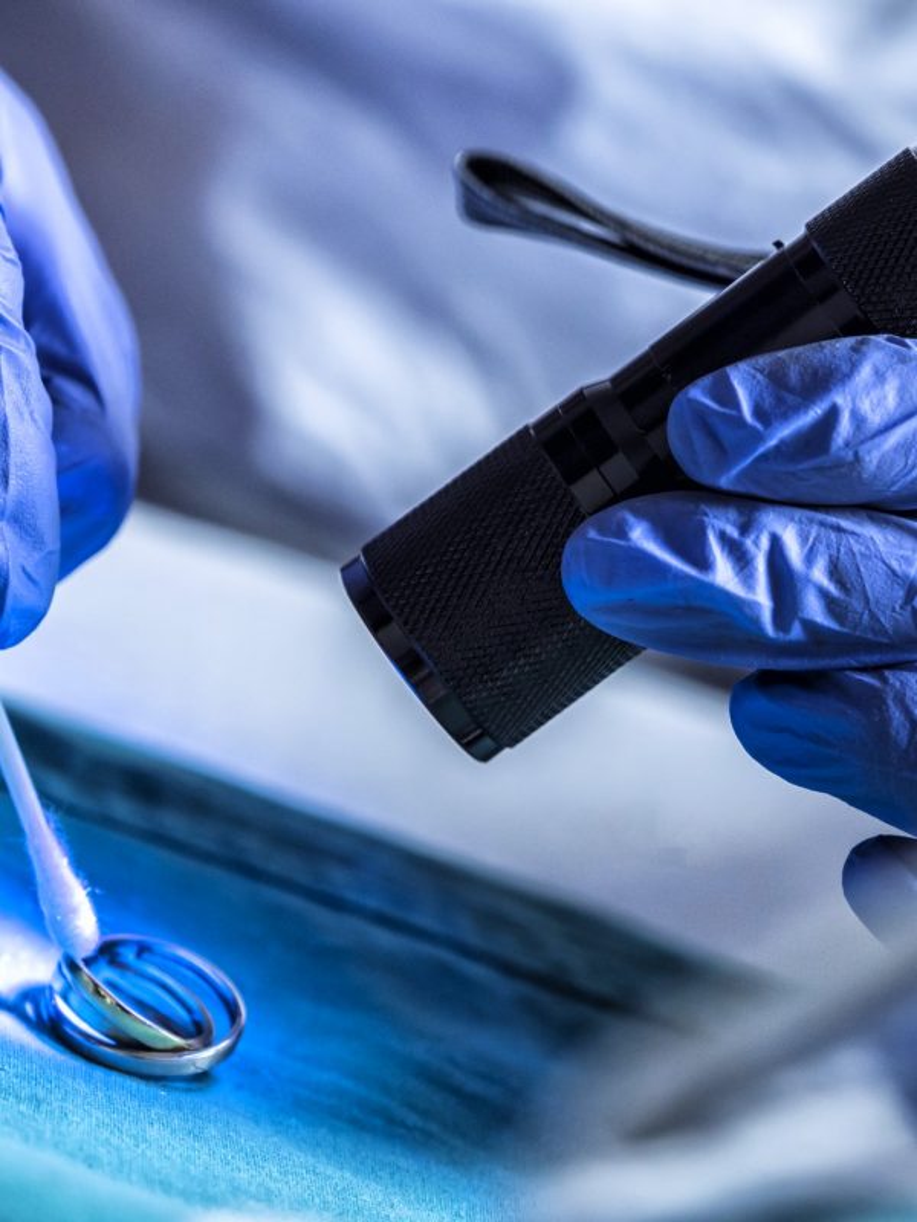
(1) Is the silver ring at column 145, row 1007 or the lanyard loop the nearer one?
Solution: The silver ring.
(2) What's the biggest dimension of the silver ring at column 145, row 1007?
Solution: 2.2 cm.
